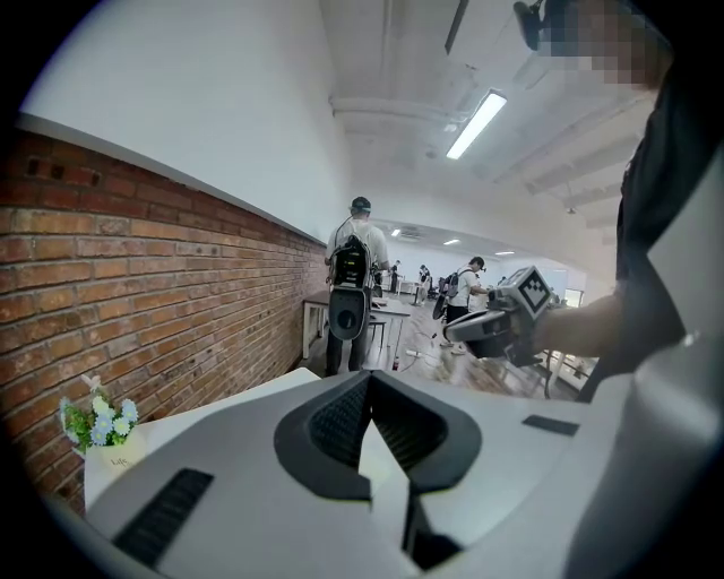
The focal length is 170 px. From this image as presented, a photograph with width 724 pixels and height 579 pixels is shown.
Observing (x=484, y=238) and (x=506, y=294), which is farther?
(x=484, y=238)

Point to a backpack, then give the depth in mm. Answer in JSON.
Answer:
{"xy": [353, 266], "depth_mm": 1427}

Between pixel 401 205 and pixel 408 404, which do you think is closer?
pixel 408 404

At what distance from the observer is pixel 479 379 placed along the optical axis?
6.087 ft

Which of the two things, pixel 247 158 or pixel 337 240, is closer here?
pixel 247 158

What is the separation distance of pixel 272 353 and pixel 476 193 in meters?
4.11

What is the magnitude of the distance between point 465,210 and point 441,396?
378.6 cm

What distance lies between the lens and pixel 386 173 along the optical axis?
2.81m

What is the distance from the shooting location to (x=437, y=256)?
5.13 metres

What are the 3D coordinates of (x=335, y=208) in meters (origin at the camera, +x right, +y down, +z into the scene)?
(-0.414, -1.107, 2.218)

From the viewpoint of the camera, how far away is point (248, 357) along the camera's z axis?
3.100ft

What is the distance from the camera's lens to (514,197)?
268.5cm

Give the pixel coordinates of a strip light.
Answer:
(475,123)

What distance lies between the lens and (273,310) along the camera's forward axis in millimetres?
1252

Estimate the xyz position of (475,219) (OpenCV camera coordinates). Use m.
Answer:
(2.209, -1.380, 2.952)

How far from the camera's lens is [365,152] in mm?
2409

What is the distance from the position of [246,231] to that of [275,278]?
1.582ft

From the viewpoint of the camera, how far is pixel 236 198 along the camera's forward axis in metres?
0.57

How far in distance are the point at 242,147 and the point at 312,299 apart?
65.48 inches
